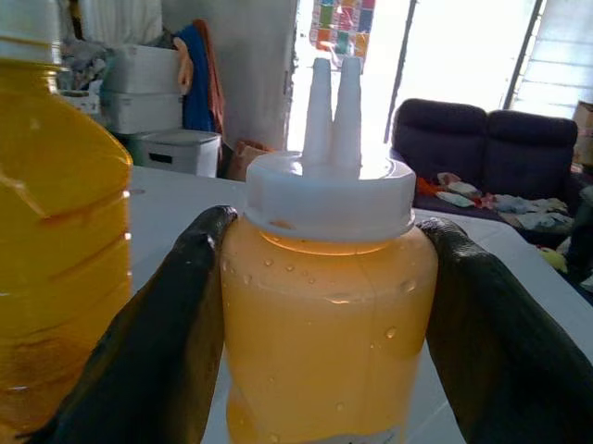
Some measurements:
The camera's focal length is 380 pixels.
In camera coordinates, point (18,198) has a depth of 103 millimeters.
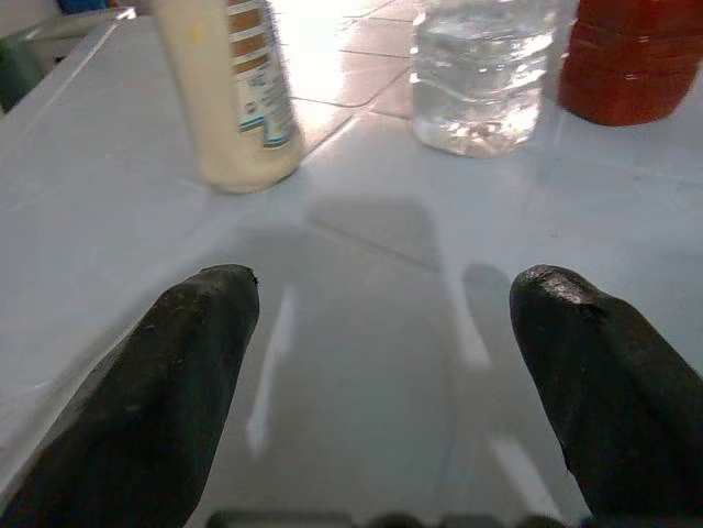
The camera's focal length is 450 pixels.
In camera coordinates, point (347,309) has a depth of 143 millimeters.
